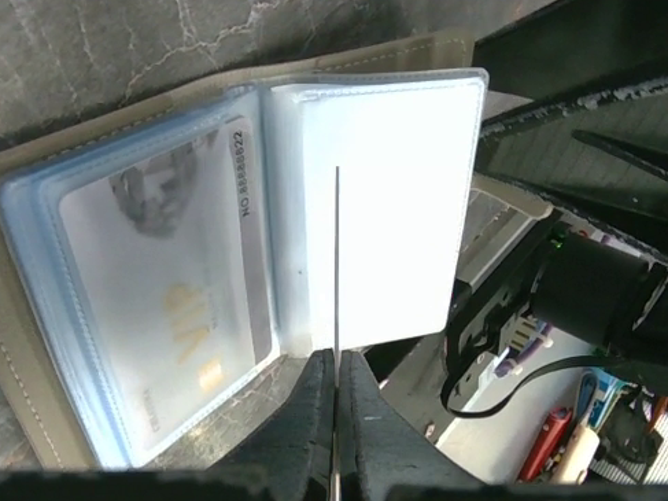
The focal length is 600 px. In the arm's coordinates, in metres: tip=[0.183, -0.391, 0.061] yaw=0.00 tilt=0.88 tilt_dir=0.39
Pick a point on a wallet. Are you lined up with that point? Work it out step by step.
Wallet: at (209, 294)
Where the gripper would land, going straight down: (228, 299)
Error right in the picture ~ -0.006 m
Error up in the picture ~ 0.006 m
Picture right, in the arm's axes = (cos(yaw), sin(yaw)) = (cos(0.00), sin(0.00)) = (1.000, 0.000)
Picture up, in the arm's axes = (-sin(yaw), cos(yaw)) = (0.000, 1.000)
Move = error right * picture right + error up * picture up = -0.006 * (1.000, 0.000) + 0.006 * (0.000, 1.000) = (-0.006, 0.006) m
Target = tip + move = (0.183, -0.391) + (-0.006, 0.006) = (0.177, -0.385) m
Distance to move = sqrt((-0.006)**2 + 0.006**2) = 0.008 m
Lined up (within 0.02 m)? 0.008 < 0.02, so yes
